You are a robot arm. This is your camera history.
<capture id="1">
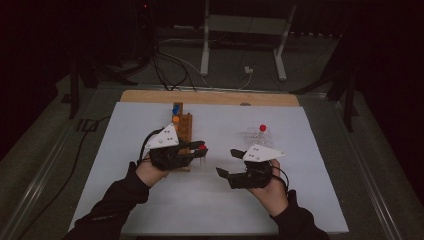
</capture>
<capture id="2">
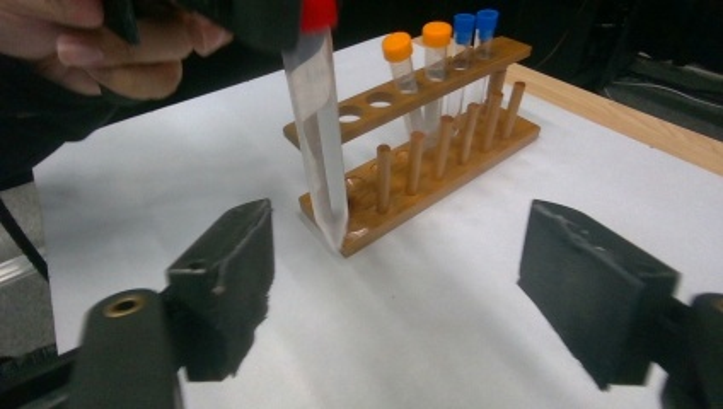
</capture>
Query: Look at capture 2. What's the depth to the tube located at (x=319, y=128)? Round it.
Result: Roughly 13 cm.
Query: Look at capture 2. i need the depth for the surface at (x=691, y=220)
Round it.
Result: Roughly 29 cm.
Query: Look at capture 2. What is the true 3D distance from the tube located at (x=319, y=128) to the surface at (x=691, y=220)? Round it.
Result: Roughly 32 cm.
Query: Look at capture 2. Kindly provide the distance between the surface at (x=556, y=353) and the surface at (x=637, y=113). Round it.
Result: Roughly 36 cm.
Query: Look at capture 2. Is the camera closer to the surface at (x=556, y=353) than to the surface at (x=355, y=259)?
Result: Yep.
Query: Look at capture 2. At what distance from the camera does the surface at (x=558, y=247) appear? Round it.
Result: Roughly 8 cm.
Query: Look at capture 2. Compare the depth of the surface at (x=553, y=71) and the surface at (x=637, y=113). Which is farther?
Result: The surface at (x=553, y=71).
